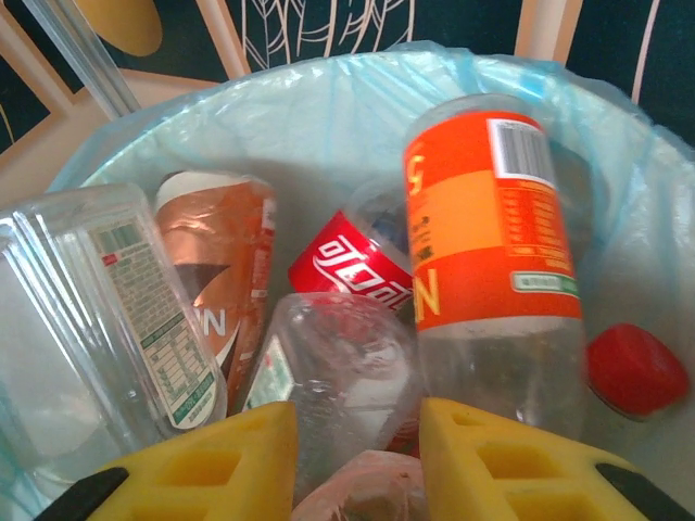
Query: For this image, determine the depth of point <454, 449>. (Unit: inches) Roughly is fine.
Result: ~3 inches
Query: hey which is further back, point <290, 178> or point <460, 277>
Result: point <290, 178>
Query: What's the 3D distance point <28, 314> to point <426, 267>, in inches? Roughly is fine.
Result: ~5 inches
